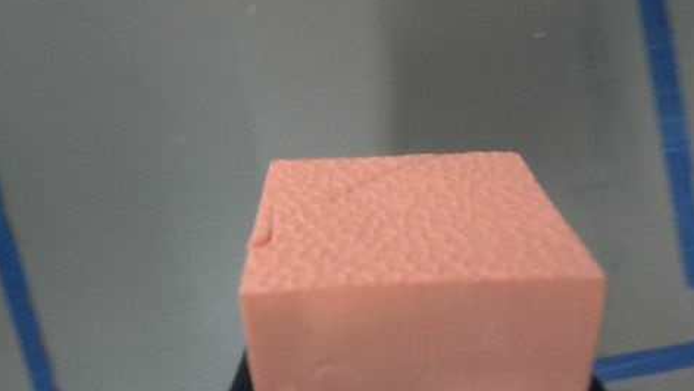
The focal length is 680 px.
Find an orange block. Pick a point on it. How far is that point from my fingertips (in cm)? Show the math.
Where the fingertips would meet: pixel (403, 358), depth ≈ 16.0 cm
Orange block: pixel (424, 297), depth ≈ 10.1 cm
Ahead = object depth - fingertip depth = 10.1 - 16.0 = -5.9 cm
Right of the fingertips ≈ -0.1 cm
Down from the fingertips ≈ -3.0 cm
Total distance = √(ahead² + right² + down²) = √((-5.9)² + (-0.1)² + (-3.0)²) = 6.6 cm
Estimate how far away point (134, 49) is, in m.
0.235
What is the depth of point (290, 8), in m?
0.233
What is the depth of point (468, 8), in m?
0.232
